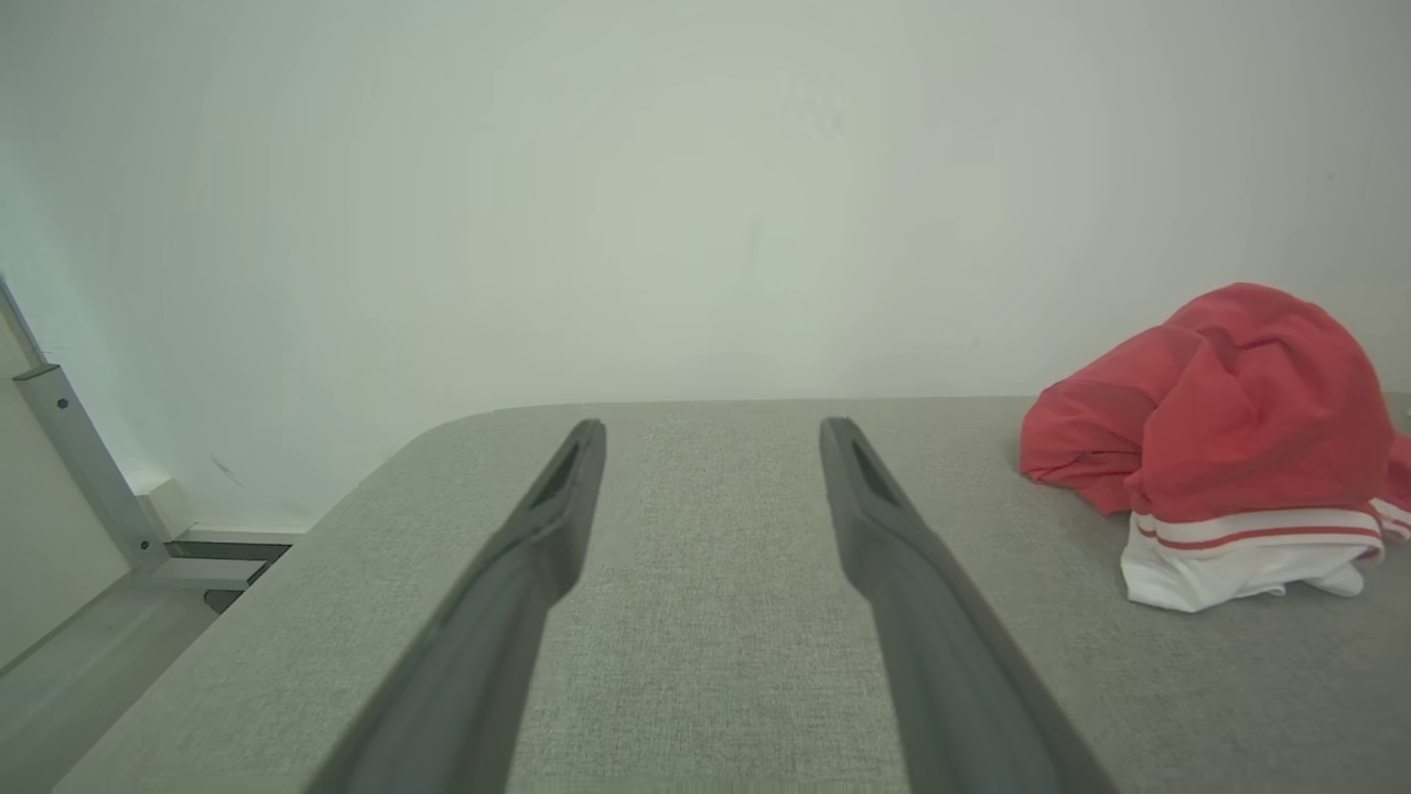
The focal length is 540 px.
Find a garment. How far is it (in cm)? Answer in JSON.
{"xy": [1217, 431], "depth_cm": 24.5}
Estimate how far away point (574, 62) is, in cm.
55.1
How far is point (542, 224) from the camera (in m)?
0.617
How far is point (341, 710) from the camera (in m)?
0.243
